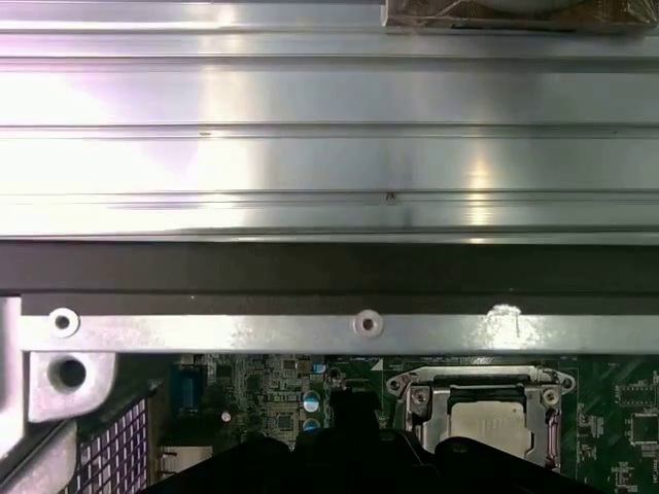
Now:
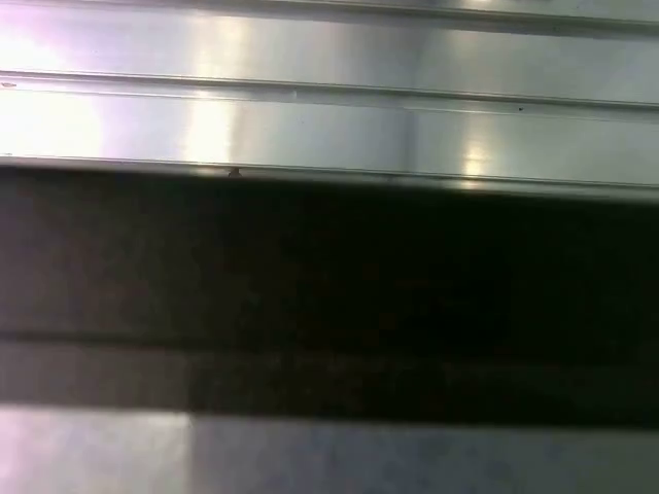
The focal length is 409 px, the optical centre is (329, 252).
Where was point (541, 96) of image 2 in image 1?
[636, 122]
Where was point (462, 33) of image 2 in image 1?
[572, 76]
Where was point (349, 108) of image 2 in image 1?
[485, 140]
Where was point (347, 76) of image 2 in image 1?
[483, 115]
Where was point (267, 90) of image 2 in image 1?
[420, 129]
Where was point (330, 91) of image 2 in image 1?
[470, 127]
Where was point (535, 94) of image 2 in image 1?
[632, 121]
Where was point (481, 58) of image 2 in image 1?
[587, 95]
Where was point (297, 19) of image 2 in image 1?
[442, 71]
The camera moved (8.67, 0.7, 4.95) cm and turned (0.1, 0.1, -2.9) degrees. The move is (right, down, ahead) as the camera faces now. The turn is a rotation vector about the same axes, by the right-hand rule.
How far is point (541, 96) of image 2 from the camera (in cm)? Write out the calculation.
In image 1: (636, 122)
Lens distortion: small
Corrected for the turn = (636, 122) rotated by (-0.1, -0.1, 2.9) degrees = (641, 139)
Parallax in x = 641 - 541 = 100 px
Pixels from centre = 641 - 329 = 312 px
Depth = (focal length · move right - pixels from centre · move ahead) / parallax = (409 · 8.67 - 312 · 4.95) / 100 = (3546.03 - 1544.4) / 100 = 2001.63 / 100 = 20.0 cm
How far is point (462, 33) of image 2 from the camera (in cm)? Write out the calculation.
In image 1: (572, 76)
Lens distortion: small
Corrected for the turn = (572, 76) rotated by (-0.1, -0.1, 2.9) degrees = (579, 90)
Parallax in x = 579 - 462 = 117 px
Pixels from centre = 579 - 329 = 250 px
Depth = (focal length · move right - pixels from centre · move ahead) / parallax = (409 · 8.67 - 250 · 4.95) / 117 = (3546.03 - 1237.5) / 117 = 2308.53 / 117 = 19.7 cm
